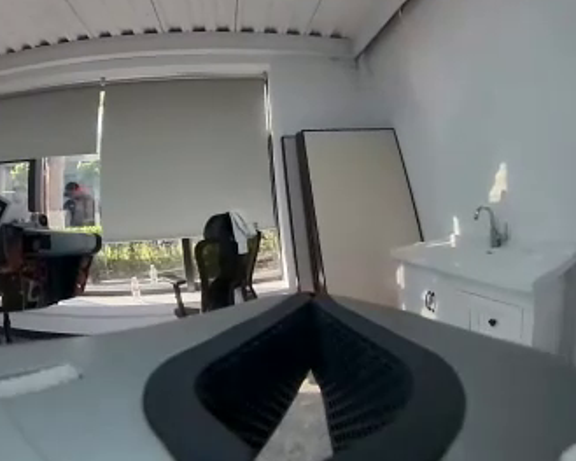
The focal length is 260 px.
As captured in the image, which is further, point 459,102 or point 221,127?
point 221,127

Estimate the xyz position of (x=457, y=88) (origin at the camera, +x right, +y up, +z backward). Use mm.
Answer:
(1161, 921, -1402)

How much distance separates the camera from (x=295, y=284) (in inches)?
101.39

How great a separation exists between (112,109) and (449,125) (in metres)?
3.101

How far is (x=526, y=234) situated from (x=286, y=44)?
2628mm

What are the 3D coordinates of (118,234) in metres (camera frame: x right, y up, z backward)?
(-1.641, -0.095, -2.417)

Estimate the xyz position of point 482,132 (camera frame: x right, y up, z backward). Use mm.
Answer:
(1226, 565, -1324)

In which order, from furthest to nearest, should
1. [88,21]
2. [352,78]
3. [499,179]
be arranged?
[352,78] → [88,21] → [499,179]

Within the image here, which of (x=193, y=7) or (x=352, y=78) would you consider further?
(x=352, y=78)

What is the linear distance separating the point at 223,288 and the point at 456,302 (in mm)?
1423

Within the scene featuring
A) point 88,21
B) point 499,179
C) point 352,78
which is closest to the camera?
point 499,179

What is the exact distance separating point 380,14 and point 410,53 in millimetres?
482

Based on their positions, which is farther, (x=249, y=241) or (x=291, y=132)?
(x=291, y=132)

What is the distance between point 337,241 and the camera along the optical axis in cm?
203.3

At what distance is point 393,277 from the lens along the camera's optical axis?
6.781 ft

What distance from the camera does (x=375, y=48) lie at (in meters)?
2.183

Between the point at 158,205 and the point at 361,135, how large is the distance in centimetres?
202.5

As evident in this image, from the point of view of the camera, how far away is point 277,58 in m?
2.360

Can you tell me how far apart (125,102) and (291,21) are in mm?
1888

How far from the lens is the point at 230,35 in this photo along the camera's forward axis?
214.2 centimetres

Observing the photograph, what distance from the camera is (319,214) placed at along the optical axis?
6.676 feet

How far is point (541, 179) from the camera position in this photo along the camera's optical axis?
1021 millimetres

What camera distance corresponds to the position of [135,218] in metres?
2.438
